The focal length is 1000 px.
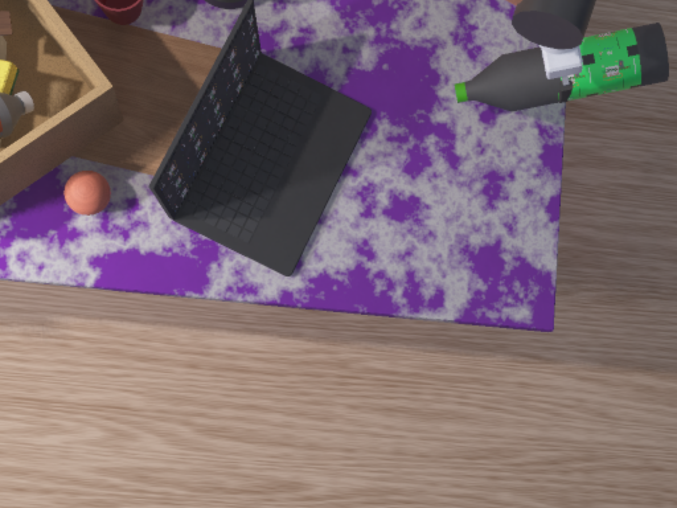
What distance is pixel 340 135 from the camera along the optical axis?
1568 mm

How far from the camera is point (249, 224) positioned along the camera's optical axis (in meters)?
1.529

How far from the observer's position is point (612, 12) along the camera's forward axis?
2.370 metres

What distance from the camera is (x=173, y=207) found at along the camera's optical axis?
1.481 meters

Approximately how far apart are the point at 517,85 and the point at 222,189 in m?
0.472

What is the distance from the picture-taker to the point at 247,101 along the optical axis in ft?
5.106

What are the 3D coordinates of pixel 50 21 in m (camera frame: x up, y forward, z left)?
(0.323, 1.396, 0.400)

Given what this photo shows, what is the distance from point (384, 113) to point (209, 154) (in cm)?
28.6

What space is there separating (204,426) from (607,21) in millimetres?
1327

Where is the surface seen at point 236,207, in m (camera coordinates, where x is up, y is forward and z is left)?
(0.072, 1.530, 0.157)

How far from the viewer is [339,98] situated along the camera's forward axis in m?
1.576

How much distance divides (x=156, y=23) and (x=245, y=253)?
15.38 inches

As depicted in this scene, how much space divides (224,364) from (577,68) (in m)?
1.092

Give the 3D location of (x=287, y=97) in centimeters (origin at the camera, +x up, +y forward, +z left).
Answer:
(24.6, 156.5, 8.0)

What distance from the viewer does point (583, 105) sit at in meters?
2.327

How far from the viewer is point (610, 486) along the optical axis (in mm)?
2205

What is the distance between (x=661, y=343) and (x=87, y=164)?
1388 mm

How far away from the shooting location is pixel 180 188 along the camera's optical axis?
4.821 feet
